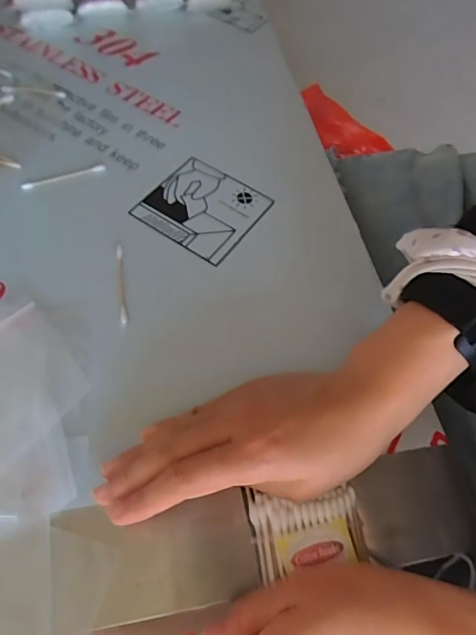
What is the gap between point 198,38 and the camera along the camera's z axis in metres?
0.551

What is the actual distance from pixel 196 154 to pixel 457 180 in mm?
228

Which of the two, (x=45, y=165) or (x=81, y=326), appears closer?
(x=81, y=326)

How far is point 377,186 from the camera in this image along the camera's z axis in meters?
0.423

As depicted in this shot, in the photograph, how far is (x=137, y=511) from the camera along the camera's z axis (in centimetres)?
23.3

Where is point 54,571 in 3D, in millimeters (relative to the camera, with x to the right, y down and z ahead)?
(-97, 134, 240)

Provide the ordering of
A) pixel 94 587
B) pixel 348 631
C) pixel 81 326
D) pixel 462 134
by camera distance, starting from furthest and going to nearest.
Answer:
1. pixel 462 134
2. pixel 81 326
3. pixel 94 587
4. pixel 348 631

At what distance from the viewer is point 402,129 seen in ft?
5.581

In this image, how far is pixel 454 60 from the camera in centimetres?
151.8

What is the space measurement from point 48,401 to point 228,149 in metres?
0.281

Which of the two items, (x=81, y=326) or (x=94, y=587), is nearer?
(x=94, y=587)

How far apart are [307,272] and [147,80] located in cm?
29.7

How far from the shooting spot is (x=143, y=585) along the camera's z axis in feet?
0.782

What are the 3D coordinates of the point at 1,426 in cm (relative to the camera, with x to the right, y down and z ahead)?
(-14.1, 6.5, 27.0)

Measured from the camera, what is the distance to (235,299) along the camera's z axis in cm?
34.5

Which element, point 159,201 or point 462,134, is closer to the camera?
point 159,201

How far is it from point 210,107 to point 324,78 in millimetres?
1186

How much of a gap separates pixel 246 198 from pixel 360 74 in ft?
4.301

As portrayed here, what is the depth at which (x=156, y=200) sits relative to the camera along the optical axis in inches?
15.24

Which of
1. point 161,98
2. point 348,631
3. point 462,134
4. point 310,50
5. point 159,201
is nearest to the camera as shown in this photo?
point 348,631

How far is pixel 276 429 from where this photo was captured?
23.1cm

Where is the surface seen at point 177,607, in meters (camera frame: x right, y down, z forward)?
(-0.031, 0.149, 0.233)

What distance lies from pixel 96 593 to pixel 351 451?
153 mm
